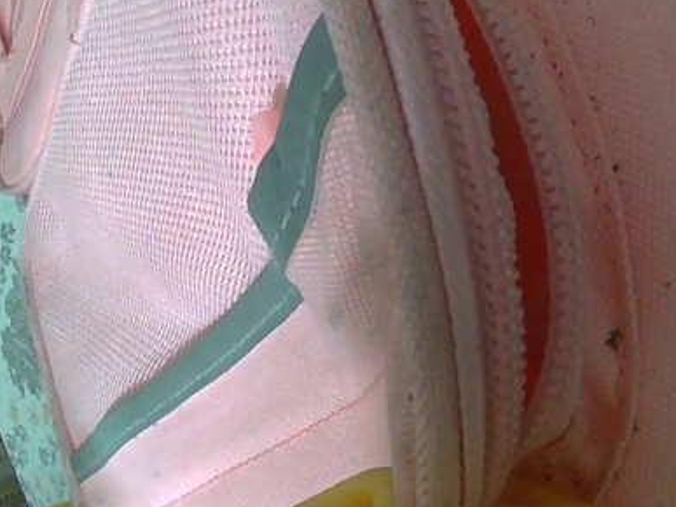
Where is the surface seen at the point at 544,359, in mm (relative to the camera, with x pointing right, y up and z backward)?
(22, -11, -72)

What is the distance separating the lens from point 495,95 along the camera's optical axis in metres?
0.067

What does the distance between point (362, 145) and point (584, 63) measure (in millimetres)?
28

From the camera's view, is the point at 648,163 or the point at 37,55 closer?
the point at 648,163

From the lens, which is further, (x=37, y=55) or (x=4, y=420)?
(x=4, y=420)

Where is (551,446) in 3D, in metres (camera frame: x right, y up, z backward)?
(0.025, -0.023, -0.078)

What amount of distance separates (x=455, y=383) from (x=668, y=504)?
0.117 ft

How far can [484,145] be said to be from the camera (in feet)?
0.211

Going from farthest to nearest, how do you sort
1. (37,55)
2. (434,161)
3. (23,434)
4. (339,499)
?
(23,434)
(37,55)
(339,499)
(434,161)

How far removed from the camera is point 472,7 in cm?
6.6

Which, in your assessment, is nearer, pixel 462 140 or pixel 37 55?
pixel 462 140

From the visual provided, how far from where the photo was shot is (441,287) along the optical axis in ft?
0.212

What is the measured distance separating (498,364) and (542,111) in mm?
26

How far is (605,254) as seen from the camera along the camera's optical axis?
74 mm

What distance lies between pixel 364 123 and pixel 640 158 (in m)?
0.032

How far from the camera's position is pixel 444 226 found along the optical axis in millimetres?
64

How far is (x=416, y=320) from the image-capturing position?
0.211ft

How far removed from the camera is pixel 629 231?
0.074m

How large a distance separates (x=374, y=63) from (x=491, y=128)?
0.54 inches

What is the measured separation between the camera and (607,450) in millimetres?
79

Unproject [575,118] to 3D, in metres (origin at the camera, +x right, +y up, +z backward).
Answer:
(0.026, 0.015, -0.072)

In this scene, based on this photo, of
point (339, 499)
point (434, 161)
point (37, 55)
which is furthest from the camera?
point (37, 55)
